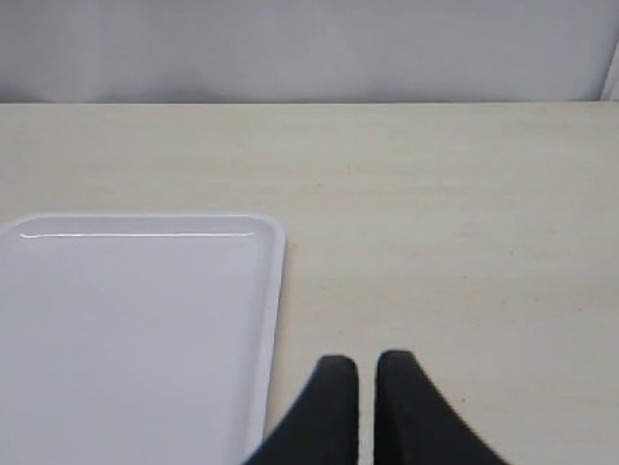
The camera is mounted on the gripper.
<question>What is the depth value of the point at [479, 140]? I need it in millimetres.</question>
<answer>569 millimetres</answer>
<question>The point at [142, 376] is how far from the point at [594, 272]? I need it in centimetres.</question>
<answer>26.8 centimetres</answer>
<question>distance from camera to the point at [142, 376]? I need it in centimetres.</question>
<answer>36.1 centimetres</answer>
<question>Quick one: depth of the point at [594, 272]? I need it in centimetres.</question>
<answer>41.8 centimetres</answer>
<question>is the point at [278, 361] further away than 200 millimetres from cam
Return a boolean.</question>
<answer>True</answer>
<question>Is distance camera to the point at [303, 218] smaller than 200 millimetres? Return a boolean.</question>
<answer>False</answer>
